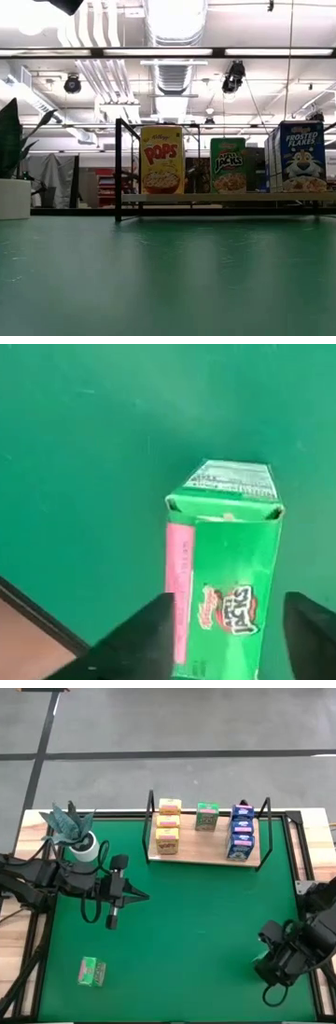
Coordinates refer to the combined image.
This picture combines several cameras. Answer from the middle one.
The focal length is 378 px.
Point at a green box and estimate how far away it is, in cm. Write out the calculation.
Pixel: (223, 579)
Endpoints: (166, 568), (271, 575)
Size in the image = √((271 - 166)² + (575 - 568)²) = 105 px
Actual size ≈ 3.6 cm
Distance = focal length × actual size / size in the image = 378 × 3.6 / 105 = 13.0 cm
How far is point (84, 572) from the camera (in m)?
0.29
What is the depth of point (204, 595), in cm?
13.0
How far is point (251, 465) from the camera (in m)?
0.23
